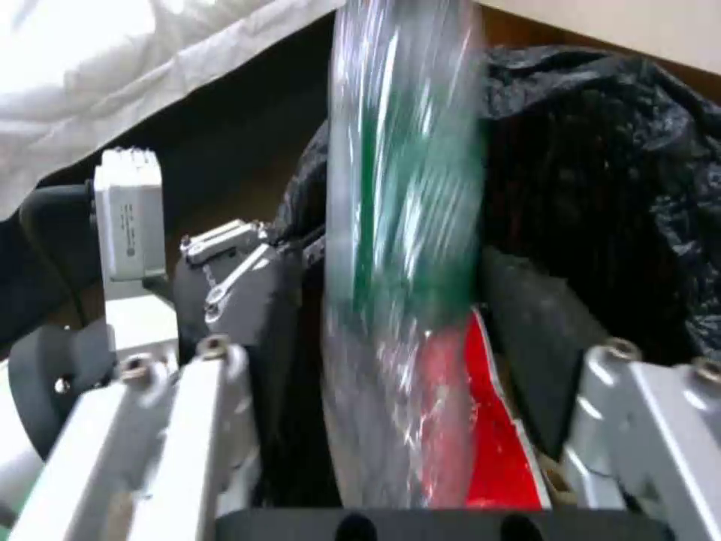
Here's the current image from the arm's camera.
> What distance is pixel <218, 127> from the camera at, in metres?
0.582
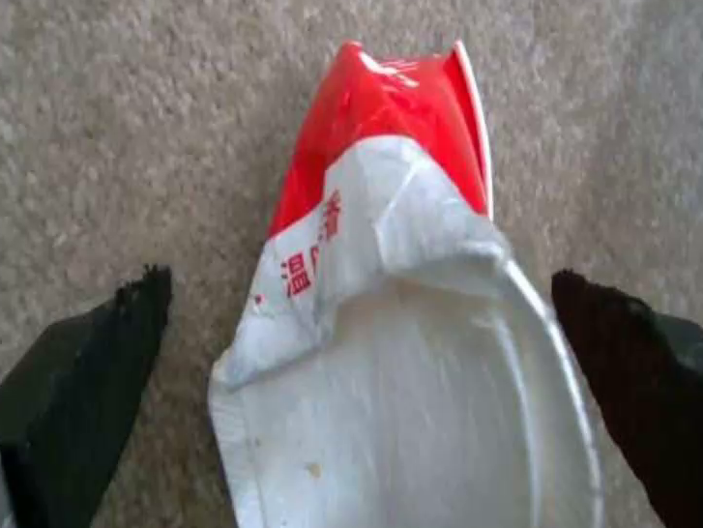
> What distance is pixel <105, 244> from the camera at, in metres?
0.117
